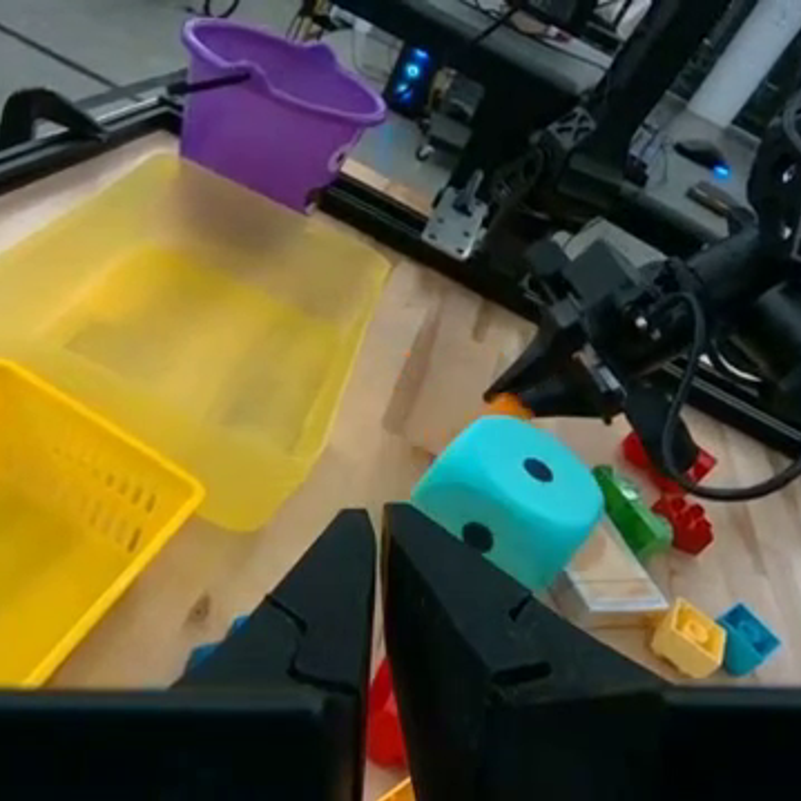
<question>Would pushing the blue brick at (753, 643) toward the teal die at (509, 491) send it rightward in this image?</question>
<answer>no</answer>
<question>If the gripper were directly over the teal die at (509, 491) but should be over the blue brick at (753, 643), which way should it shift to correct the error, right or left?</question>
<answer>right</answer>
